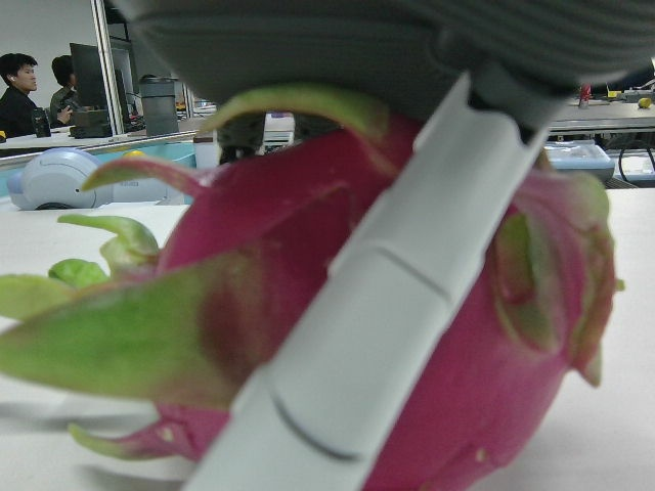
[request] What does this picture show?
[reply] It shows a close-up of a dragon fruit on a white table with a gripper's white finger across it, in a room with people working in the background.
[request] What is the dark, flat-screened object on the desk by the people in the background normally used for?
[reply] It is a monitor, normally used for displaying a computer's output.
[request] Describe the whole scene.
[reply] A pink dragon fruit with green-tipped scales sits on a white table, very close to the camera, with a white gripper finger and a dark gripper body in front of and above it. Behind it is an indoor workspace with more tables and assorted equipment. Two people in dark clothes are at a desk in the background on the left.
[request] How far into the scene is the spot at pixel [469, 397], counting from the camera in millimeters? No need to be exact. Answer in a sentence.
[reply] I'd say 114 mm.
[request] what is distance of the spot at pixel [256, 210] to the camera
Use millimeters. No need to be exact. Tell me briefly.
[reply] Around 101 mm.
